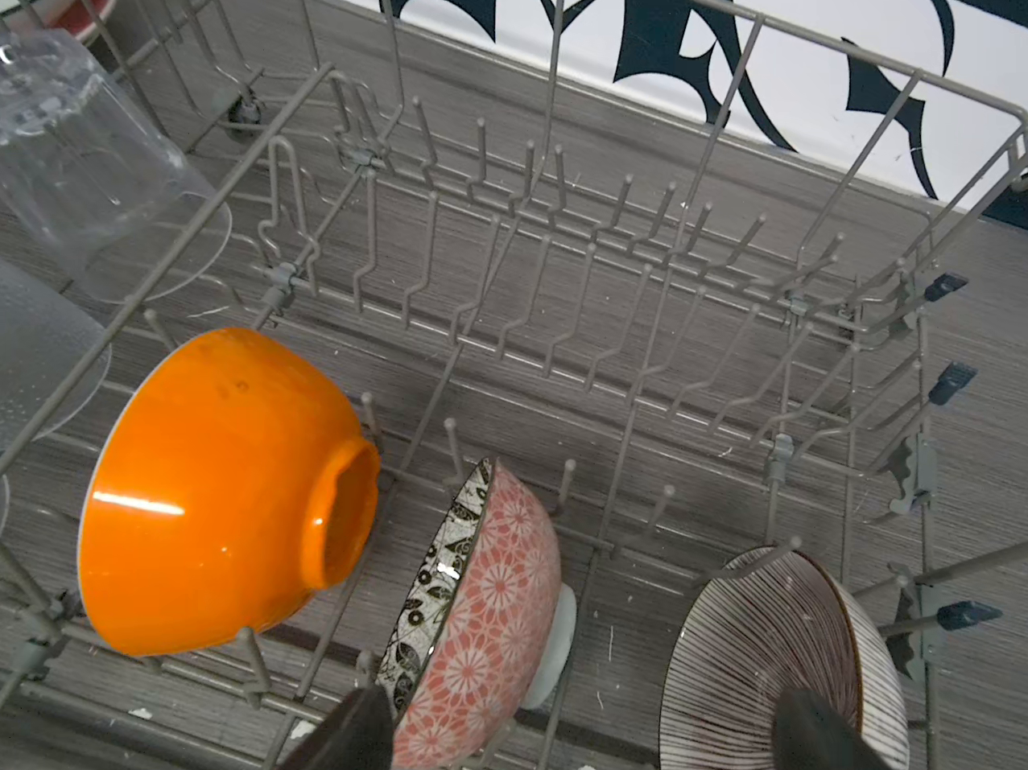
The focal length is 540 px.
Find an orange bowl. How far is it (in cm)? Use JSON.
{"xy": [229, 509], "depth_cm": 16.8}
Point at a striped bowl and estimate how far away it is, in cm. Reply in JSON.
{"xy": [776, 630], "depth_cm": 22.3}
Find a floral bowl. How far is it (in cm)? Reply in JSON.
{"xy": [475, 619], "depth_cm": 16.6}
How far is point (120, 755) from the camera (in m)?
0.24
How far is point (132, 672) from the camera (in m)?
0.25
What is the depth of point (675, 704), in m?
0.25
